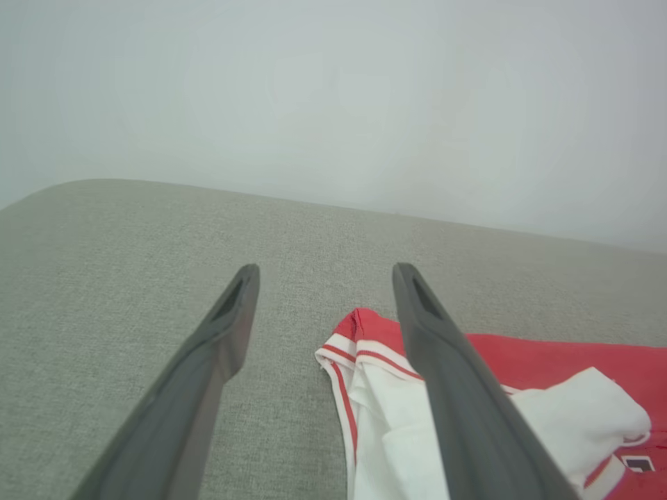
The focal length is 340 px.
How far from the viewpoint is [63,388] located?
178mm

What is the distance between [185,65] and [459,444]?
0.58m

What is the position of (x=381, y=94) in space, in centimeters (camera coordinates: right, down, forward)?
(7.1, -23.4, 51.5)

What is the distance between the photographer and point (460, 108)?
52.8 cm

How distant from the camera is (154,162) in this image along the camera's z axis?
0.56 meters

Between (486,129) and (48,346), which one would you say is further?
(486,129)

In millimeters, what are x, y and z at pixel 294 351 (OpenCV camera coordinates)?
(-26, 68, 224)

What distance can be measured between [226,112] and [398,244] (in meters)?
0.35

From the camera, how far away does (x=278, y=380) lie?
205 millimetres

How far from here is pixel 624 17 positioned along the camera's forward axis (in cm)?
46.6

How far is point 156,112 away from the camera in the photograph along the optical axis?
0.52 metres

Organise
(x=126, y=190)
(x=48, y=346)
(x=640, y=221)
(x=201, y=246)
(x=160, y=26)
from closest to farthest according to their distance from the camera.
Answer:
(x=48, y=346) → (x=201, y=246) → (x=126, y=190) → (x=160, y=26) → (x=640, y=221)

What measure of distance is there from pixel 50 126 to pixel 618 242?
3.404 ft

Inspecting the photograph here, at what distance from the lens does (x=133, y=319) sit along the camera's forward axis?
0.23 meters

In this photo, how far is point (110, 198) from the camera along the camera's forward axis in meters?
0.38

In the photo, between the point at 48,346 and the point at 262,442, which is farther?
the point at 48,346

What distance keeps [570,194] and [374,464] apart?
622 millimetres

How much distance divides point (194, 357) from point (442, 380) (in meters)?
0.06

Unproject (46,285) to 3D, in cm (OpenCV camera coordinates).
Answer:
(-21.7, 2.7, 24.0)

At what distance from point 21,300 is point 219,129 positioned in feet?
1.27

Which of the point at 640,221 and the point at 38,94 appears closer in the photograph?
the point at 38,94

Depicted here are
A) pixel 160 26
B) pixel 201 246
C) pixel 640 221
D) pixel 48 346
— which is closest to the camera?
pixel 48 346

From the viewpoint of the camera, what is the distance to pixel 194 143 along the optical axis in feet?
1.79
